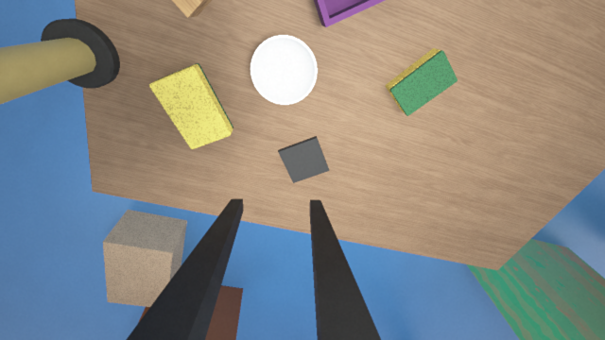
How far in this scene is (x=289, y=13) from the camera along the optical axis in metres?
0.374

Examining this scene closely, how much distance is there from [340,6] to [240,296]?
1.874 meters

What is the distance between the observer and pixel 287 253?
5.615 ft

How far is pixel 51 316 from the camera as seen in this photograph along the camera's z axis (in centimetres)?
190.8

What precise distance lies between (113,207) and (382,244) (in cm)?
145.3

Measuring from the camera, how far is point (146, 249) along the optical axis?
4.210ft

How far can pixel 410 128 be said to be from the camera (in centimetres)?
48.0

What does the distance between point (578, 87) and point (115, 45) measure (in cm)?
75.1

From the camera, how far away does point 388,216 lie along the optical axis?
0.591 metres

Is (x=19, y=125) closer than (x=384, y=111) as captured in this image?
No

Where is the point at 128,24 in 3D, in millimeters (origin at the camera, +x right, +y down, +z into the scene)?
(-243, -203, 368)

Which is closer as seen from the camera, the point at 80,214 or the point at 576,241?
the point at 80,214

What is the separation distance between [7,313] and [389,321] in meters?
2.845

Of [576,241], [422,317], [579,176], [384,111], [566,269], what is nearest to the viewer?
[384,111]

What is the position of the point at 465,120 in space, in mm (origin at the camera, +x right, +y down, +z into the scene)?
(295, -90, 478)

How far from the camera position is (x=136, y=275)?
137.5cm

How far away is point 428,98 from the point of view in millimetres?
421
